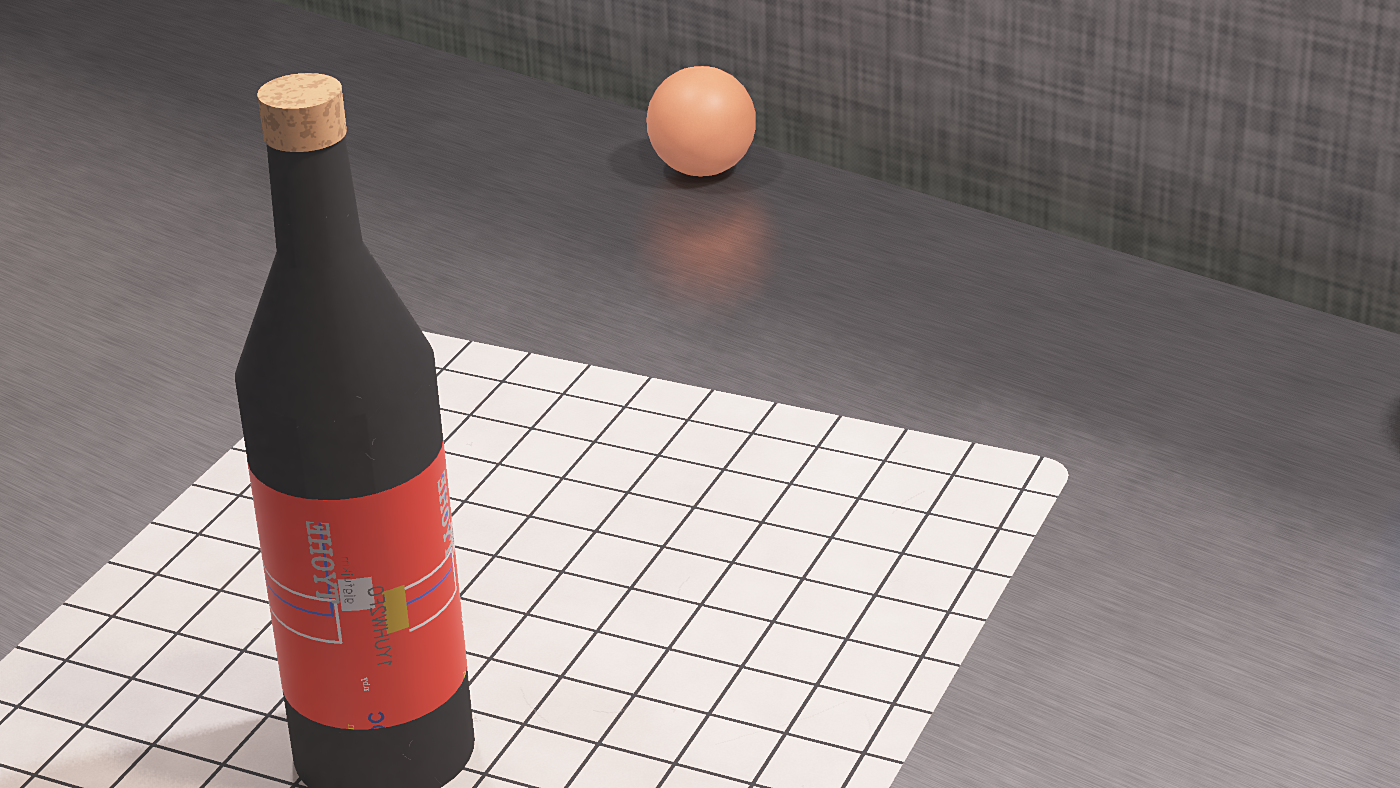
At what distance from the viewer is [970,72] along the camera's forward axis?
1.499 m

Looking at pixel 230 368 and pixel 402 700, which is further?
pixel 230 368

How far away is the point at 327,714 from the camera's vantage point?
1.025 metres

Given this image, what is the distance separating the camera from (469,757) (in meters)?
1.069

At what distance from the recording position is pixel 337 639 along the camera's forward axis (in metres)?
1.003

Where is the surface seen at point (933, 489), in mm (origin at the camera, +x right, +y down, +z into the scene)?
(111, 46, 1228)

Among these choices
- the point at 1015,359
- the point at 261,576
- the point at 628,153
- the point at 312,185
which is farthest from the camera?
the point at 628,153

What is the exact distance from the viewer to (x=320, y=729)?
103.2cm

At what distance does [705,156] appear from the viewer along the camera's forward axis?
1.488 m

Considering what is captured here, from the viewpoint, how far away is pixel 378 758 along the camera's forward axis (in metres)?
1.034

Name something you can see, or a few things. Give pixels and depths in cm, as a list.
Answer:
- ball (701,121): 147.8 cm

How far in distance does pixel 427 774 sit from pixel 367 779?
25 mm

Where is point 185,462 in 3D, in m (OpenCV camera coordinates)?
(-0.255, 0.034, 1.274)

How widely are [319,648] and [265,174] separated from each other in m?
0.594

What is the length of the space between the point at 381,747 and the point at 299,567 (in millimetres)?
90

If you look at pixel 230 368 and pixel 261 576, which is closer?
pixel 261 576

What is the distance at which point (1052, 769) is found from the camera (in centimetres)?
105.1

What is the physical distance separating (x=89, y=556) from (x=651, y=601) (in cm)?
26.9
